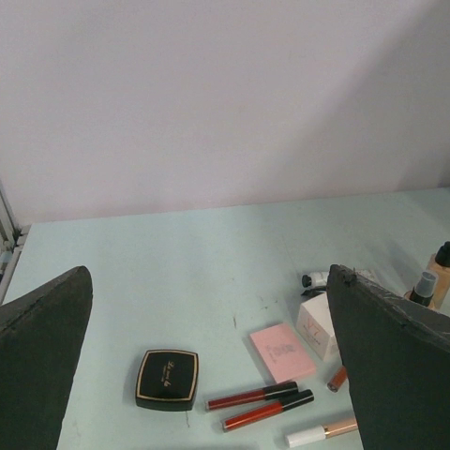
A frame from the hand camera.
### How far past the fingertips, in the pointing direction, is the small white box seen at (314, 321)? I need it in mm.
135 mm.

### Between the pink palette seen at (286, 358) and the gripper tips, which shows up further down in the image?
The pink palette seen at (286, 358).

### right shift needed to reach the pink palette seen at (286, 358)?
Yes.

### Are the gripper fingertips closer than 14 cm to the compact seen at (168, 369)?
No.

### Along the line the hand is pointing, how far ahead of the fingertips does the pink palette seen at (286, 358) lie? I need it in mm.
100 mm.

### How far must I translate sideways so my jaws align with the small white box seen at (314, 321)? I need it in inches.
Right by 4.8 in.

